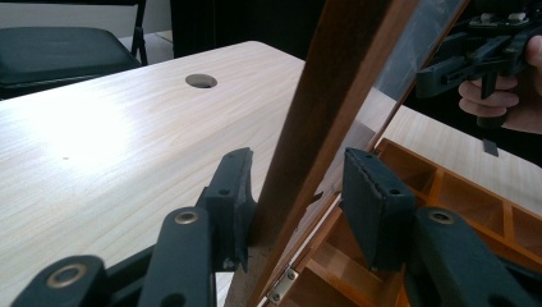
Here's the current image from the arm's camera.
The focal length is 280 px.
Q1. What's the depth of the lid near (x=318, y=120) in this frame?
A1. 5.5 centimeters

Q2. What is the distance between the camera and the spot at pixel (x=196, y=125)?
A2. 34.7 centimeters

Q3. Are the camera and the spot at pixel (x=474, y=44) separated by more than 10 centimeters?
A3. Yes

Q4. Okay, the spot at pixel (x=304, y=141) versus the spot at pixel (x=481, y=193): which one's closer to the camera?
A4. The spot at pixel (x=304, y=141)

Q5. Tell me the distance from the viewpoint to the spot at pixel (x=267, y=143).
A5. 34.8 centimeters

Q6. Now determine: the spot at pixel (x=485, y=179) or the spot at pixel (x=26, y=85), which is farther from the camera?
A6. The spot at pixel (x=26, y=85)

